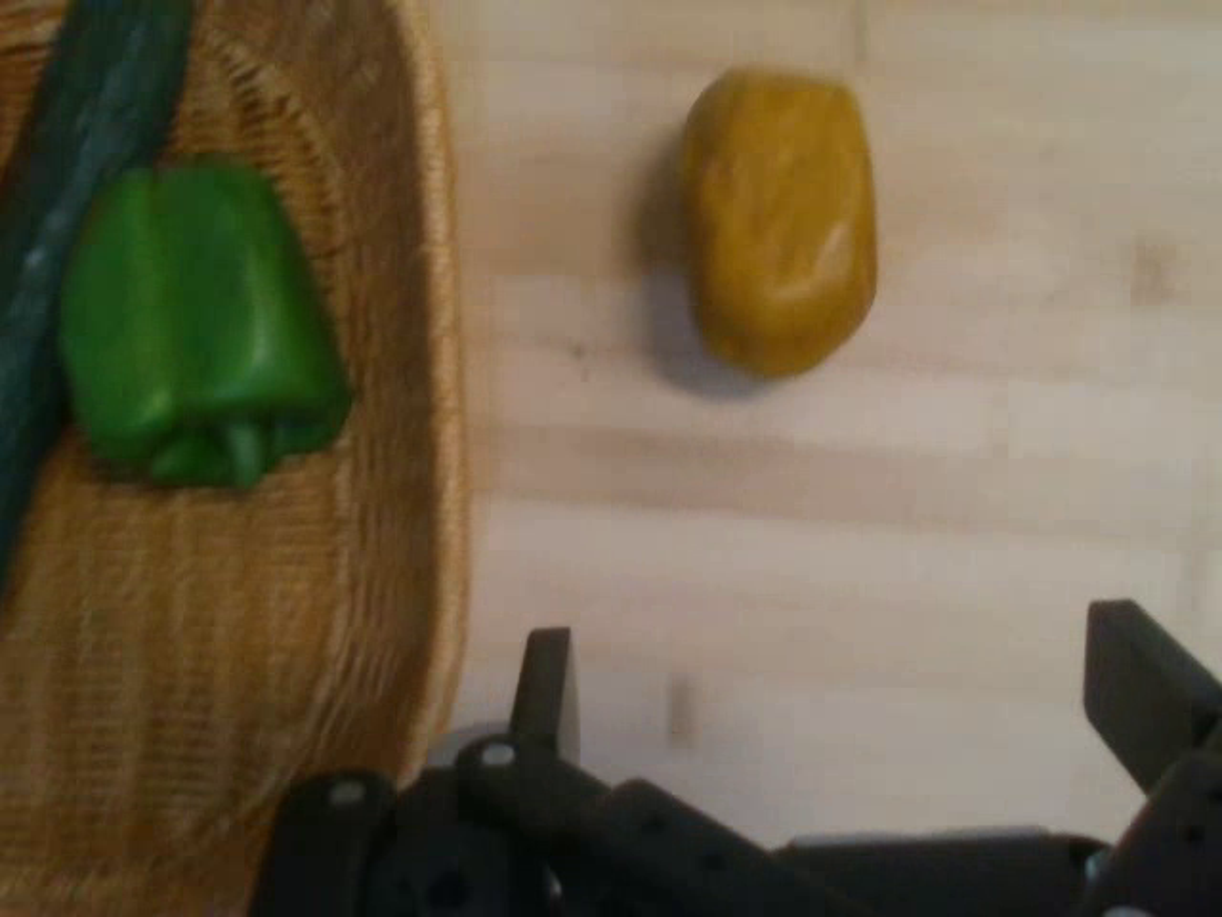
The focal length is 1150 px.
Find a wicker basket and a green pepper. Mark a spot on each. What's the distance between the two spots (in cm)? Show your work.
Wicker basket: pixel (413, 383), depth: about 31.9 cm
Green pepper: pixel (191, 325), depth: about 30.2 cm
Offset in the image plane: about 5.6 cm
Depth offset = 31.9 - 30.2 = 1.7 cm
Straight-line distance = sqrt(offset in the image plane^2 + depth offset^2) = sqrt(5.6^2 + 1.7^2) = 5.9 cm
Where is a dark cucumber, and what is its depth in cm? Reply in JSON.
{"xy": [77, 172], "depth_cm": 33.4}
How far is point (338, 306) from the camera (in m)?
0.36
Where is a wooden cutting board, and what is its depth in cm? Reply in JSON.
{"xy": [860, 554], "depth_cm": 35.9}
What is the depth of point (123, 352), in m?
0.30
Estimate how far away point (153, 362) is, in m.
0.30
